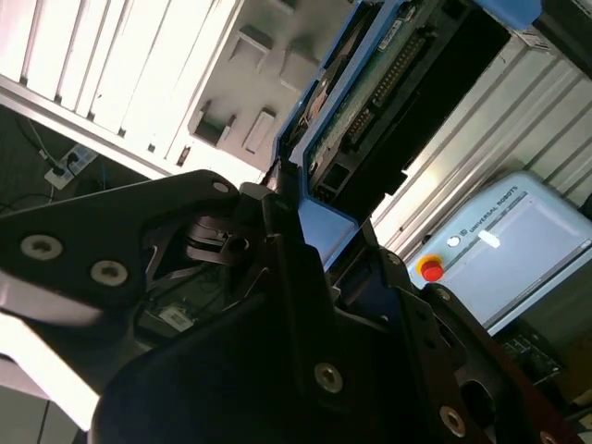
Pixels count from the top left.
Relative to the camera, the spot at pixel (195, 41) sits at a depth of 0.41 m.
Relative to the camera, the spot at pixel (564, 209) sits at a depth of 0.49 m.
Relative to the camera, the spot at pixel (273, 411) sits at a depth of 0.06 m.
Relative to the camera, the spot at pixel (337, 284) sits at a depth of 0.14 m.
